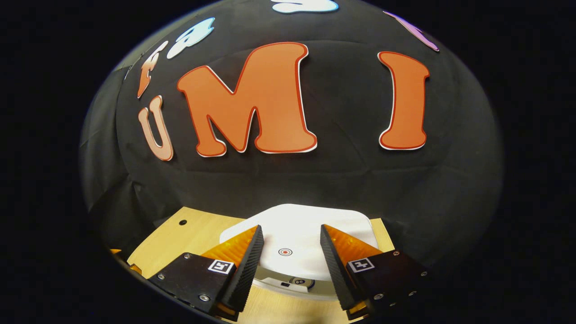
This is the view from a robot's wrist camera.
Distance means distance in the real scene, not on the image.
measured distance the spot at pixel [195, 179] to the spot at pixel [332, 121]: 0.493 m
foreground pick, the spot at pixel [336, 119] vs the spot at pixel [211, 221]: The spot at pixel [336, 119]
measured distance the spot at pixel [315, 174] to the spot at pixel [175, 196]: 0.726 m
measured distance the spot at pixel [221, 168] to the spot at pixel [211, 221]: 0.346 m
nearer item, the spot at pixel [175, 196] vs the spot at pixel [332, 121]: The spot at pixel [332, 121]
